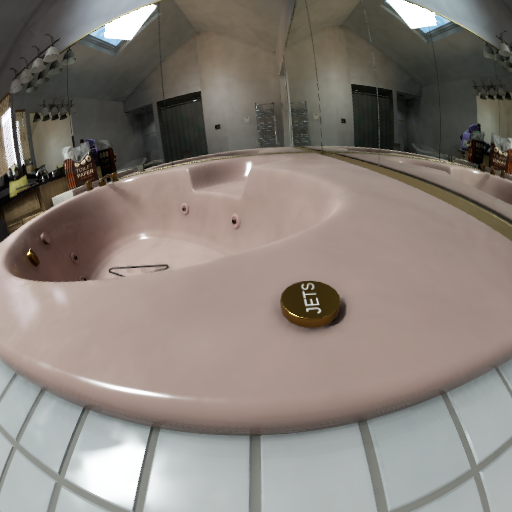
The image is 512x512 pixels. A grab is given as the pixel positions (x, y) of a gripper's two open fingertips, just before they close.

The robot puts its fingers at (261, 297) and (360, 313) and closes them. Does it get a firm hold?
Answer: Yes

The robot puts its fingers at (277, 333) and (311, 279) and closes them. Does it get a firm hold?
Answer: Yes

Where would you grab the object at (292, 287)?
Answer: [[262, 303], [356, 308]]

